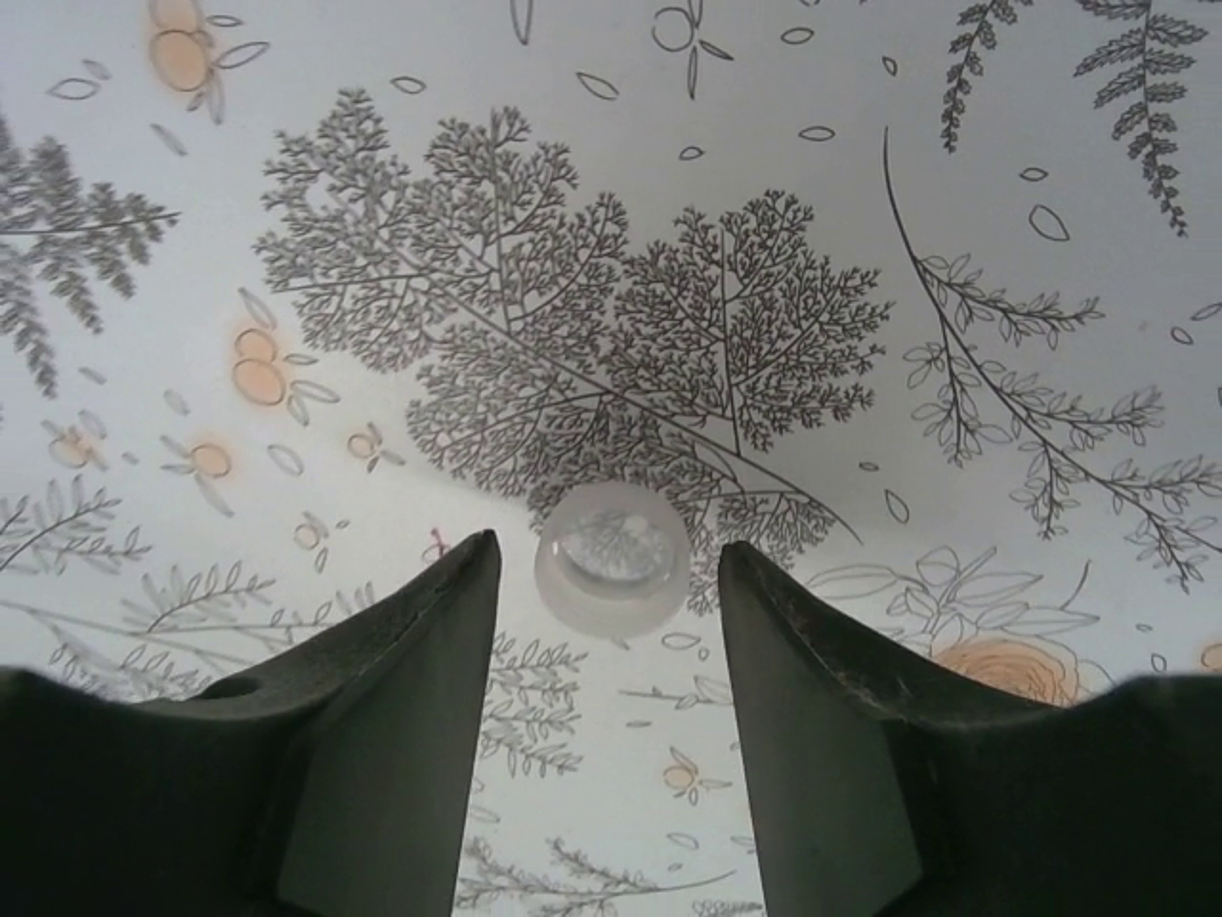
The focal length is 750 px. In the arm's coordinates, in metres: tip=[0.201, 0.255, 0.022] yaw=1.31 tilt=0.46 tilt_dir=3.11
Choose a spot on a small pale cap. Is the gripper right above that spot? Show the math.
Small pale cap: at (611, 556)
Spot straight below the gripper: (614, 517)
Gap right in the image ≈ -0.001 m
Gap up in the image ≈ -0.009 m
Image right, in the arm's axes = (cos(yaw), sin(yaw)) = (cos(1.31), sin(1.31)) = (0.258, 0.966)
Image up, in the arm's axes = (-sin(yaw), cos(yaw)) = (-0.966, 0.258)
Move = gap right × image right + gap up × image up = -0.001 × (0.258, 0.966) + (-0.009) × (-0.966, 0.258) = (0.008, -0.003) m
Target = tip + move = (0.201, 0.255) + (0.008, -0.003) = (0.209, 0.252) m
Distance to move = √(0.008² + (-0.003)²) = 0.009 m
Lined up (within 0.02 m)? 0.009 < 0.02, so yes
